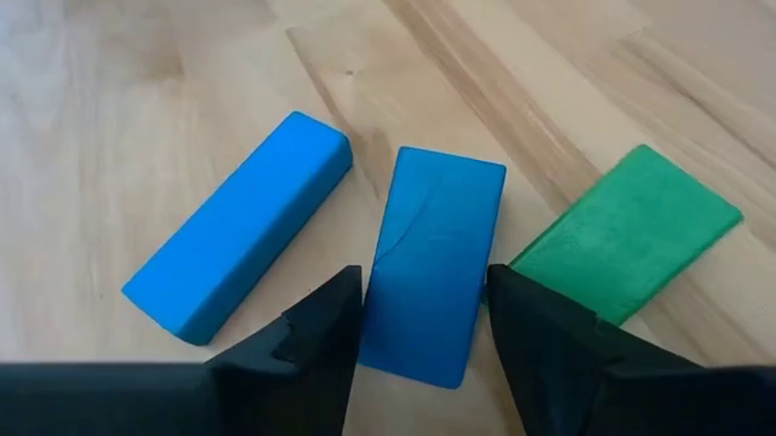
If my eyes are on the blue block at <189, 286> and I'm where the camera is, should I glance right or left to spot the green block at <648, 218>?
=> Right.
In pixel coordinates, is x of the blue block at <189, 286> minus x of the green block at <648, 218> negative or positive?
=> Negative.
